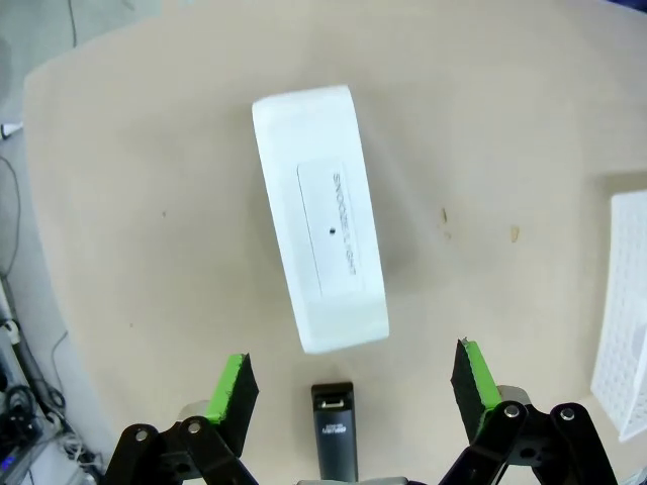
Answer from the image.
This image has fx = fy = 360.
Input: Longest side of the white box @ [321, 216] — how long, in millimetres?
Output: Somewhere around 129 mm.
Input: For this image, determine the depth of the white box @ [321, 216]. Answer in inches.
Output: Its depth is about 6.6 in.
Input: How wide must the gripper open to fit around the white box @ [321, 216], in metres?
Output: The white box @ [321, 216]: about 0.046 m.
